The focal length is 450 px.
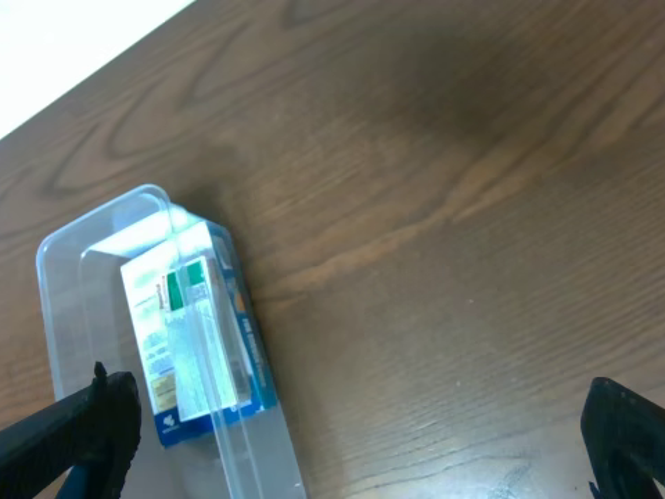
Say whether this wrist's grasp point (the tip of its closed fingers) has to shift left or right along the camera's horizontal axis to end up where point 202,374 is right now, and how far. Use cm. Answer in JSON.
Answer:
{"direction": "left", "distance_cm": 10.3}

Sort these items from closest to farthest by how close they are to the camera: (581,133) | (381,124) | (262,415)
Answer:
(581,133) → (262,415) → (381,124)

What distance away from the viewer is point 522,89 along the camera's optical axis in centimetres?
34.8

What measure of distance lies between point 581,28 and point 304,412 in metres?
0.381

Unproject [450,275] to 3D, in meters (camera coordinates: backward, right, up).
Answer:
(-0.348, 0.093, -0.020)

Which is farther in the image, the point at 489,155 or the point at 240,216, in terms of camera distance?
the point at 240,216

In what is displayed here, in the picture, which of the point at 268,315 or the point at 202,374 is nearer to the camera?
the point at 202,374

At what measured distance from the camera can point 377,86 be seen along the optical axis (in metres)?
0.395

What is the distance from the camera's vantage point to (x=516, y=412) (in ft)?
1.041

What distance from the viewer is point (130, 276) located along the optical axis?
42.0 centimetres

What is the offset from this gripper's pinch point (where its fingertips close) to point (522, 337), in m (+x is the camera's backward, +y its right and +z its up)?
(-0.228, 0.135, -0.030)

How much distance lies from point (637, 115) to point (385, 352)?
0.260 meters

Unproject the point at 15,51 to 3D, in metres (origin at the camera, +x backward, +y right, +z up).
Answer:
(-0.477, -0.324, 0.203)

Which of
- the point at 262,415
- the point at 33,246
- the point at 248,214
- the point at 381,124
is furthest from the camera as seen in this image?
the point at 33,246

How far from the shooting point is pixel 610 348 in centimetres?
30.1

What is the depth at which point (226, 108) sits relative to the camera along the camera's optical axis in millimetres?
451

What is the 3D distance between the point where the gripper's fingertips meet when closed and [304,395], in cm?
29.9

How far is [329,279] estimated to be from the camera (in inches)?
15.19

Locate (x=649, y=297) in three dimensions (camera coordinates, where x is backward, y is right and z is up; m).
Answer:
(-0.296, 0.219, -0.033)

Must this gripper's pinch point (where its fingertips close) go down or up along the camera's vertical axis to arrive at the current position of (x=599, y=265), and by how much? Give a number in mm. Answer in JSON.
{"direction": "up", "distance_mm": 23}

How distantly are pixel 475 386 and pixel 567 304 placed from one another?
90 millimetres

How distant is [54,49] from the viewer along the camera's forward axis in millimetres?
488

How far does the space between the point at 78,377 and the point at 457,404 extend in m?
0.295

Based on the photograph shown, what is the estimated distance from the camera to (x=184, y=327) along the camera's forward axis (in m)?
0.367

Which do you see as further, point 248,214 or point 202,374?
point 248,214

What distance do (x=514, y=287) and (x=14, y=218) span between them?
21.65 inches

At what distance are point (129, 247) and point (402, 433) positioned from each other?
28.5 centimetres
